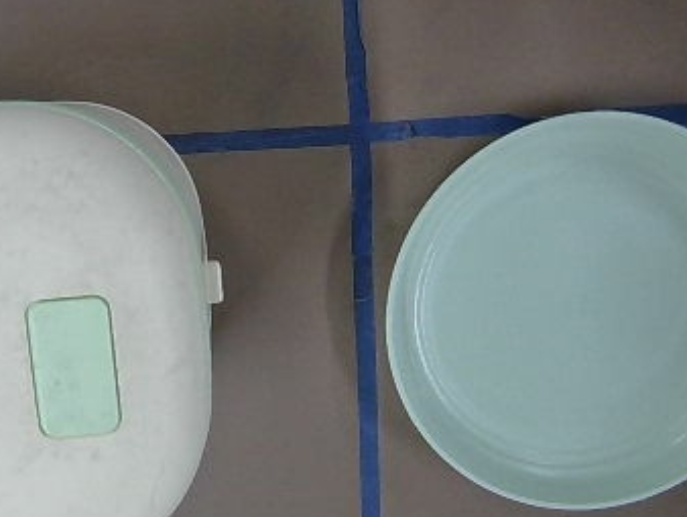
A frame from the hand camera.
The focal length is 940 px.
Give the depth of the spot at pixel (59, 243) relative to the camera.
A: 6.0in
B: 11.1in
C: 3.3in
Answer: B
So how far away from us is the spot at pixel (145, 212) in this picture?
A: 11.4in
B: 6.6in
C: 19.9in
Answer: A
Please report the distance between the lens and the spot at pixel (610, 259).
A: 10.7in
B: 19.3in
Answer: B
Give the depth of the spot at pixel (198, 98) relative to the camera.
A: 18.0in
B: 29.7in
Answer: A
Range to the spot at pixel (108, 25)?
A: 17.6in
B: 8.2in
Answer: A
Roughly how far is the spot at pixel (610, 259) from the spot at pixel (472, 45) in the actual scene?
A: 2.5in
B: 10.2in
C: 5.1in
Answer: C
